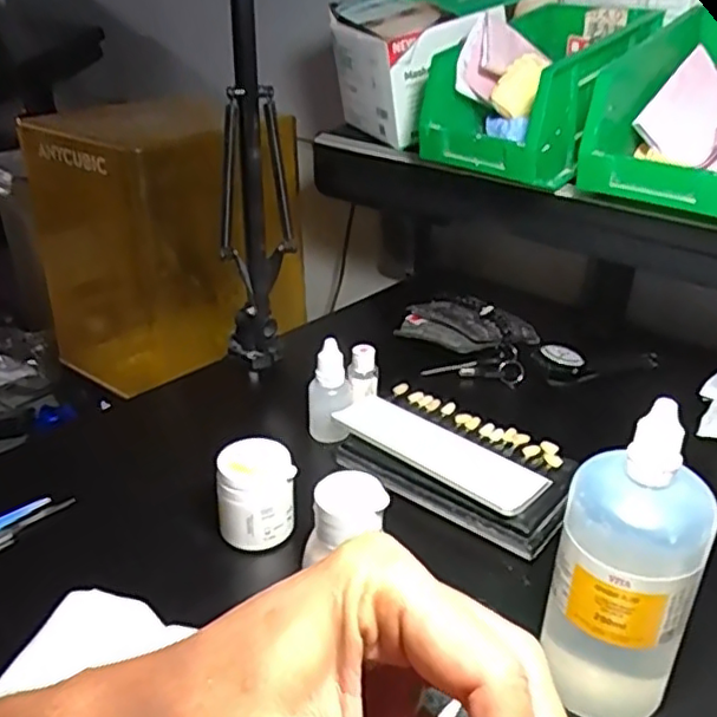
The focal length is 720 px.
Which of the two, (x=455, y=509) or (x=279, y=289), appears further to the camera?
(x=279, y=289)

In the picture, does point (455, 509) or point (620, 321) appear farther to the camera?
point (620, 321)

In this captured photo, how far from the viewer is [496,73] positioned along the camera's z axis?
0.51 meters

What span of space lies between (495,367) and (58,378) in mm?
588

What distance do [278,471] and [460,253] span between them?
477 millimetres

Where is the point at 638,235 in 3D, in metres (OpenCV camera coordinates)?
(0.192, -0.084, 0.489)

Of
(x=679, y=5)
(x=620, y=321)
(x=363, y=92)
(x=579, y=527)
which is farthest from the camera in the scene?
(x=620, y=321)

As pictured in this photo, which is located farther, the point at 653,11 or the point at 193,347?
the point at 193,347

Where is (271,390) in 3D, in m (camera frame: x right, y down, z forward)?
(-0.077, 0.028, 0.636)

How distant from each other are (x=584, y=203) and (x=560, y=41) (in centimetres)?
16.7

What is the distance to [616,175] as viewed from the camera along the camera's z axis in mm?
445

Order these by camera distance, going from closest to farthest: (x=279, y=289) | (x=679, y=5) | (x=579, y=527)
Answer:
(x=579, y=527) < (x=679, y=5) < (x=279, y=289)

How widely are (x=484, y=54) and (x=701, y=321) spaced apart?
31.0 centimetres

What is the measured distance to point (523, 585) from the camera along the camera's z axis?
41.4 cm

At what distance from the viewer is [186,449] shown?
1.680 ft

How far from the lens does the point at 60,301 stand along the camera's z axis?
3.907 ft

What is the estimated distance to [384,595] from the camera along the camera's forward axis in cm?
18.7

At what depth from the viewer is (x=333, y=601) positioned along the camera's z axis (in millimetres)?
187

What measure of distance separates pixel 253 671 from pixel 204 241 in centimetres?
62.7

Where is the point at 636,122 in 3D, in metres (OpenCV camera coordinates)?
(0.180, -0.153, 0.461)

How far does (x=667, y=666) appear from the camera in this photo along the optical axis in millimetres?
332

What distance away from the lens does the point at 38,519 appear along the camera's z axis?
457 millimetres

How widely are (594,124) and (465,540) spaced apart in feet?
0.89
